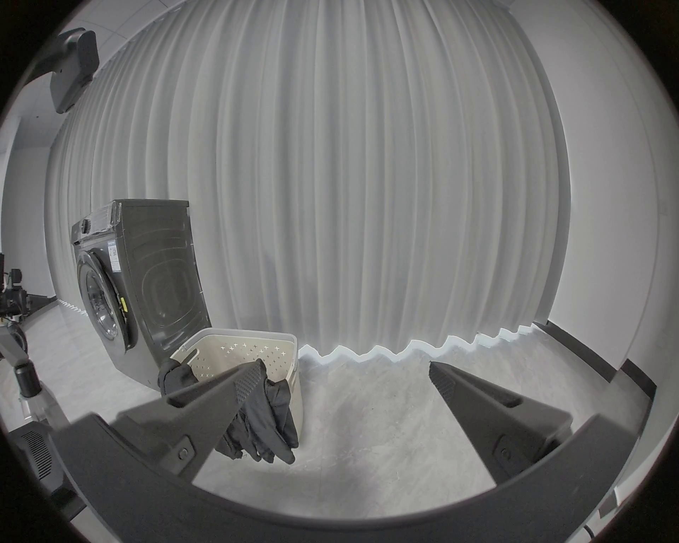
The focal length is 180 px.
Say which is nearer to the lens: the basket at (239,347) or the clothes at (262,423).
The clothes
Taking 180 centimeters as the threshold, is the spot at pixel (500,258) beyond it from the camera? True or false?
False
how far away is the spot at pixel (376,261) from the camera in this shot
Approx. 79.0 centimeters
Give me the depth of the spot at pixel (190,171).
Approx. 65.1 centimeters
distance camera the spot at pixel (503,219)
Approx. 71.2 centimeters
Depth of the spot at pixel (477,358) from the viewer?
Approx. 82.0 centimeters
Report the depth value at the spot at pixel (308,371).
Approx. 83.5 centimeters
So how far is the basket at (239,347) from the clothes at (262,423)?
Approx. 35.2 centimeters
